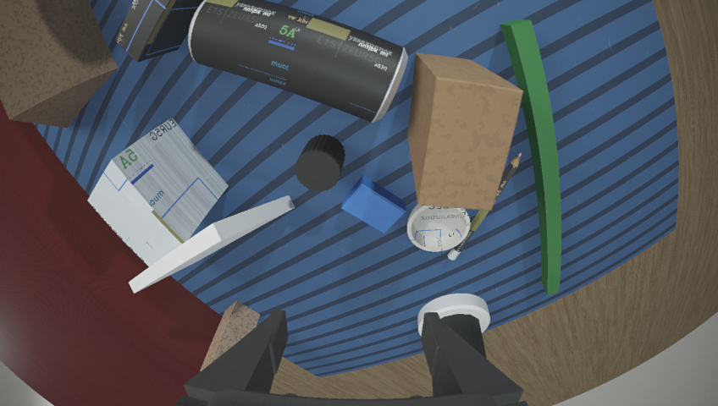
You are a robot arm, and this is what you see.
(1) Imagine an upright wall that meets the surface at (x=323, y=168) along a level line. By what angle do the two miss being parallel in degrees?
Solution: 90
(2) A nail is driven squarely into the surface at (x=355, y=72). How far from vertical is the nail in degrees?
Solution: 11
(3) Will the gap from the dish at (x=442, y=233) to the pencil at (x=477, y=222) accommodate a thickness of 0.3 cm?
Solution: Yes.
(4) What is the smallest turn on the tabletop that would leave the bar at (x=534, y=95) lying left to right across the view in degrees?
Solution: 65
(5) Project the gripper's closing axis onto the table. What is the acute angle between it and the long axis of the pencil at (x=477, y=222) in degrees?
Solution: 72
